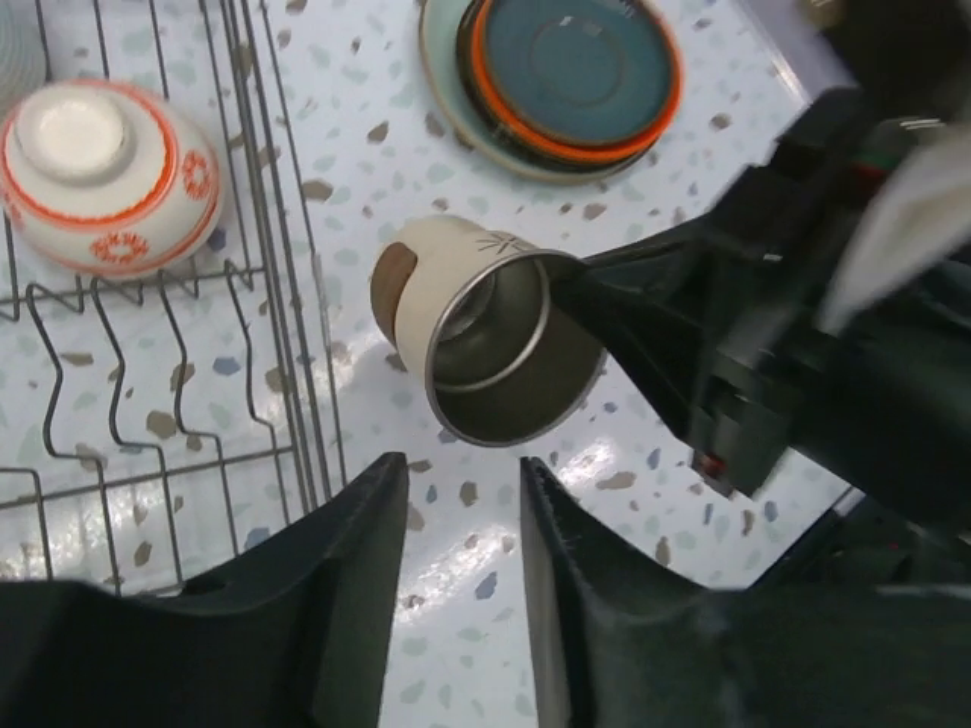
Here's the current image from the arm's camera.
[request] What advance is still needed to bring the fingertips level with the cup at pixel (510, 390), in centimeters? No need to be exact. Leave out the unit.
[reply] 8
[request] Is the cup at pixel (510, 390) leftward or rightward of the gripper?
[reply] right
